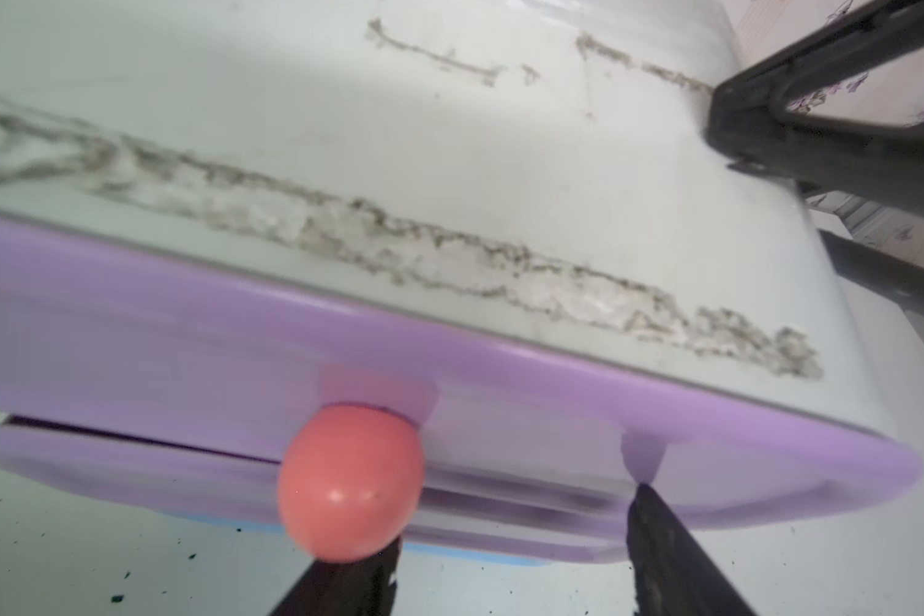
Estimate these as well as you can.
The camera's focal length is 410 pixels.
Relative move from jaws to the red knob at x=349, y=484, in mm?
25 mm to the left, 33 mm up, 20 mm back
